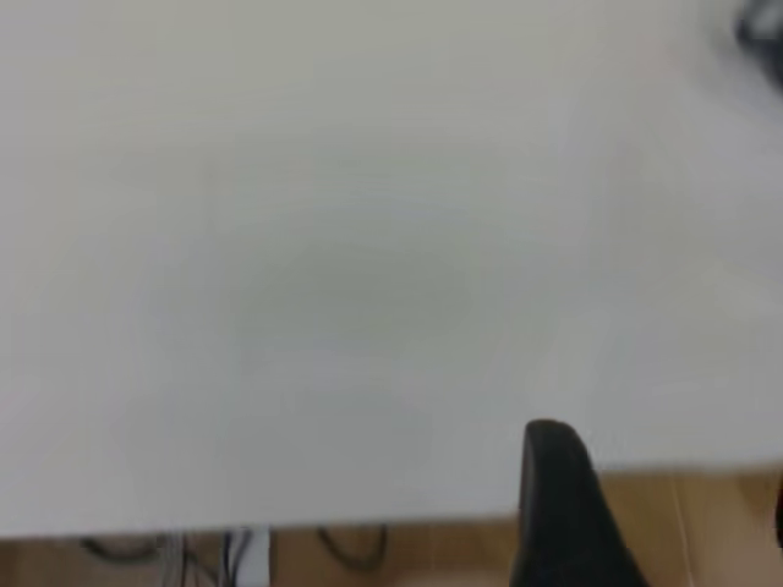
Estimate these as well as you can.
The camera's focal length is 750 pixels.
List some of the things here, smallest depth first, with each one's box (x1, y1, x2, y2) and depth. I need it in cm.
1. black cable: [185, 549, 219, 586], 128.4 cm
2. black cable: [221, 530, 253, 587], 128.7 cm
3. black cable: [80, 538, 159, 565], 129.5 cm
4. black cable: [317, 526, 388, 572], 134.6 cm

